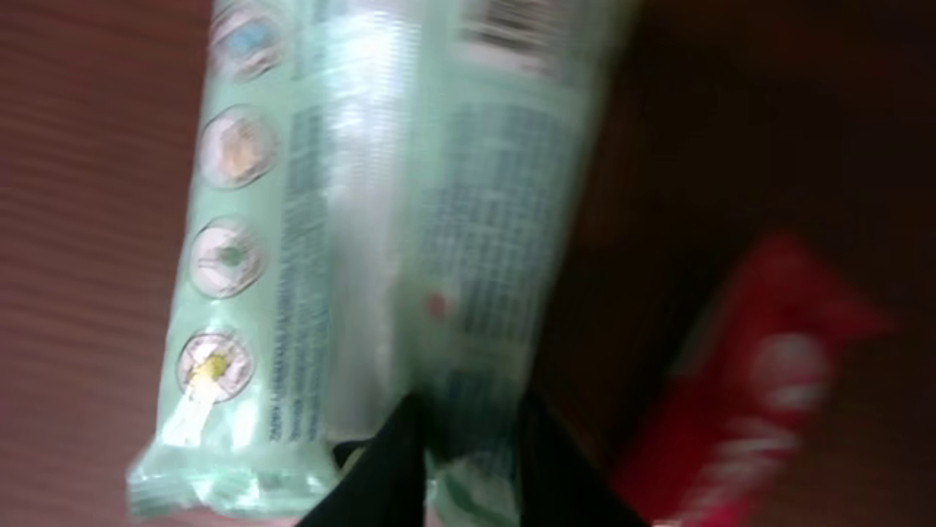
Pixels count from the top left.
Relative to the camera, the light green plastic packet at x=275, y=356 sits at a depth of 88 mm.
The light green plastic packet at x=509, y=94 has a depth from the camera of 88 mm.
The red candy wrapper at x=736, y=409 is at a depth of 92 mm.
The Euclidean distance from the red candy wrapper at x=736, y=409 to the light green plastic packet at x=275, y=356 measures 89 mm.
